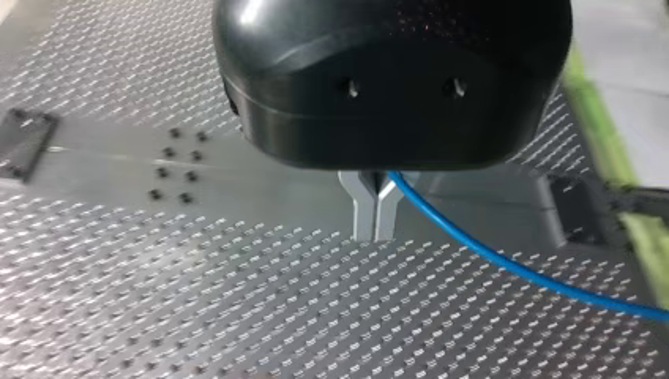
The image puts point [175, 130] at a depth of 558 mm.
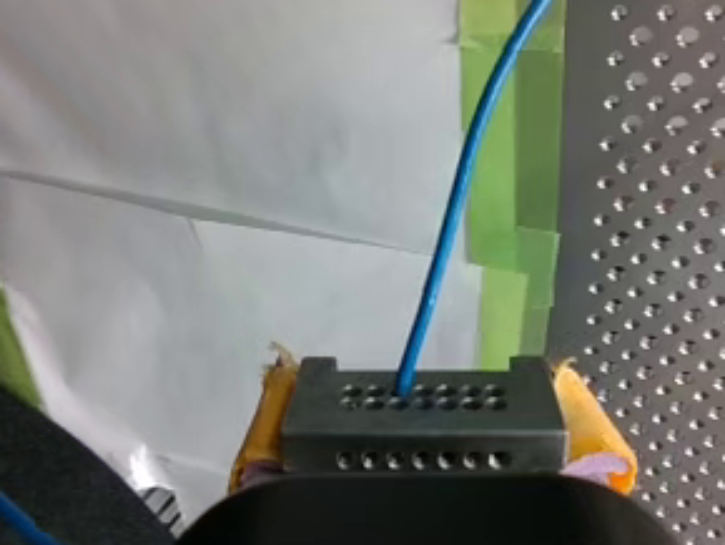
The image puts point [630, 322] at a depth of 404 mm.
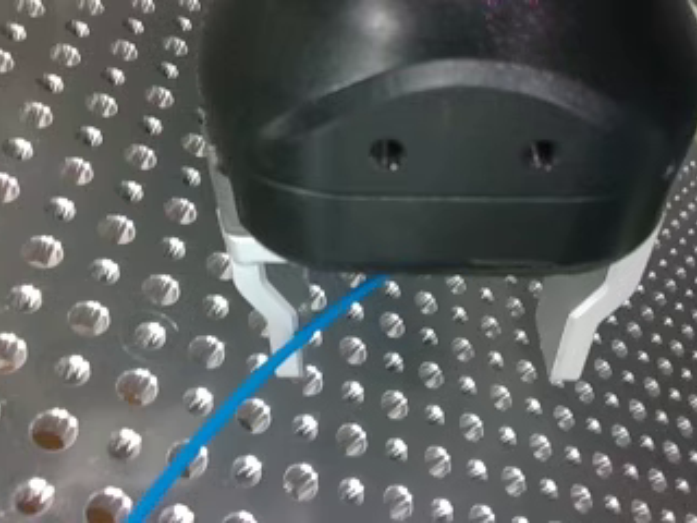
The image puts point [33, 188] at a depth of 232 mm.
